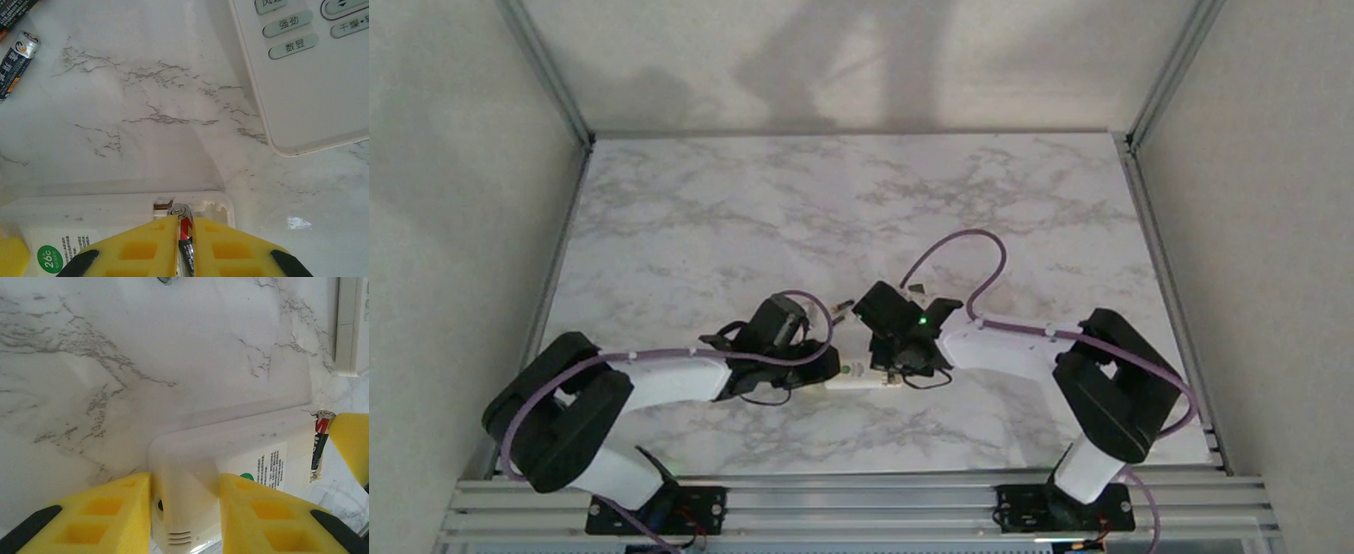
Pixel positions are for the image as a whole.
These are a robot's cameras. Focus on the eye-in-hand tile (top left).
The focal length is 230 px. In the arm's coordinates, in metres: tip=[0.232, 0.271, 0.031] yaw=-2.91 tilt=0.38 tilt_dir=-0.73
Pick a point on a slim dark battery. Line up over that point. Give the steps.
Slim dark battery: pixel (184, 233)
Spot straight below the gripper: (186, 226)
Gap right in the image ≈ -0.001 m
Gap up in the image ≈ -0.004 m
Image right, in the arm's axes = (cos(yaw), sin(yaw)) = (cos(-2.91), sin(-2.91)) = (-0.973, -0.230)
Image up, in the arm's axes = (-sin(yaw), cos(yaw)) = (0.230, -0.973)
Move = gap right × image right + gap up × image up = -0.001 × (-0.973, -0.230) + (-0.004) × (0.230, -0.973) = (0.000, 0.004) m
Goal = tip + move = (0.232, 0.271) + (0.000, 0.004) = (0.232, 0.275) m
Length of the move = √(0.000² + 0.004²) = 0.004 m
Lined up before the move (within 0.02 m)? 0.004 < 0.02, so yes
